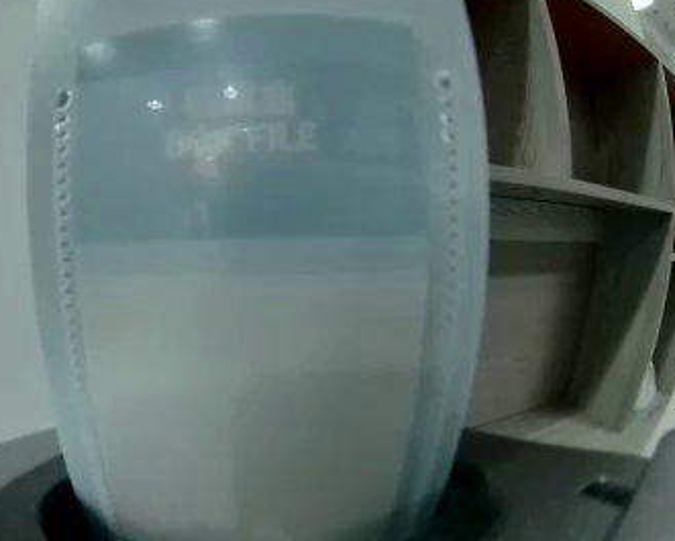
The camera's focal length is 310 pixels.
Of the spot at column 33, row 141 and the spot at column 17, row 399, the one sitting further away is the spot at column 17, row 399.
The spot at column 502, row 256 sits 0.42 m from the camera.
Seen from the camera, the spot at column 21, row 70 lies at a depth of 0.19 m.
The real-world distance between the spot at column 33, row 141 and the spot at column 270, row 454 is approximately 0.07 m.
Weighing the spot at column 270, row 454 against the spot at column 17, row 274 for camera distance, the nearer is the spot at column 270, row 454.
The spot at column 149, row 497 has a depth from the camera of 0.05 m.
